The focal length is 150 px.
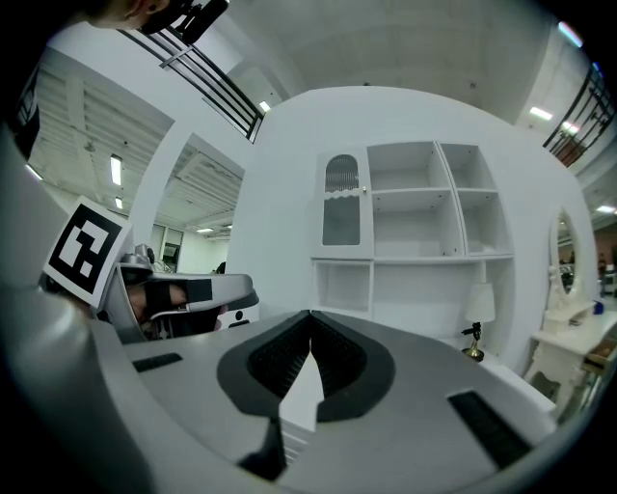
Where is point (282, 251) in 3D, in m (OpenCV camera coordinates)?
(-0.214, 0.070, 1.113)

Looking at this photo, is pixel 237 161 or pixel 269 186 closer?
pixel 269 186

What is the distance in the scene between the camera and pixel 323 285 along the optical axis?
80.8 cm

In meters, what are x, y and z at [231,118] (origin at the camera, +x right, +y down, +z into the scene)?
(-1.243, -1.958, 1.715)

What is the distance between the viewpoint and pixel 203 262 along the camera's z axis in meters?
5.880

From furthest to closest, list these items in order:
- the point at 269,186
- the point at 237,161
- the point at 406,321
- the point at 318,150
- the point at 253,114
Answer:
the point at 253,114 → the point at 237,161 → the point at 269,186 → the point at 318,150 → the point at 406,321

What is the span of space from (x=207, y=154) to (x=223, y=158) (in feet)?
0.662

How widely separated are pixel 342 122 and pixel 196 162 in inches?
74.83

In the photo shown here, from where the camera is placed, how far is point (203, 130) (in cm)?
115.1

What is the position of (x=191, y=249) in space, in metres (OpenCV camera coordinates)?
(-5.449, 0.329, 5.571)

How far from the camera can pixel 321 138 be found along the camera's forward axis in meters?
1.221

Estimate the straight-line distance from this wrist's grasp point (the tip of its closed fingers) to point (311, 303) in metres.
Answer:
0.655

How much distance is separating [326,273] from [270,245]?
1.861 feet

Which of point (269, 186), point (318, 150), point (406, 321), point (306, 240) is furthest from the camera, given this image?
point (269, 186)

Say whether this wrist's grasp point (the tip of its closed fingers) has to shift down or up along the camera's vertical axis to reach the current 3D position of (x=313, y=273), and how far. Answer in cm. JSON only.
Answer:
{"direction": "down", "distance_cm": 10.0}

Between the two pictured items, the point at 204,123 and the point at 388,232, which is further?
the point at 204,123

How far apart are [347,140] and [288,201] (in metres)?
0.737

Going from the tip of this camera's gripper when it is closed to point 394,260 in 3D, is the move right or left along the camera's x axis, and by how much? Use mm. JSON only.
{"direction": "right", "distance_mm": 377}

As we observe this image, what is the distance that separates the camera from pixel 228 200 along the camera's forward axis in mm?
3046

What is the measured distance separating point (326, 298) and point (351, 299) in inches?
5.95

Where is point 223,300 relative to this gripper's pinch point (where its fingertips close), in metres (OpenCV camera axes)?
(-0.076, 0.002, 0.014)

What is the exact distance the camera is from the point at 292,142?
139.1cm

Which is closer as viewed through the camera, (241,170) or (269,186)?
(269,186)

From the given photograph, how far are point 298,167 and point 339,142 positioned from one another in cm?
43.2

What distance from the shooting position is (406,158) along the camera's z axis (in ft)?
2.414

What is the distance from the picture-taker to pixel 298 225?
43.20 inches

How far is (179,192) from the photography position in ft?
8.437
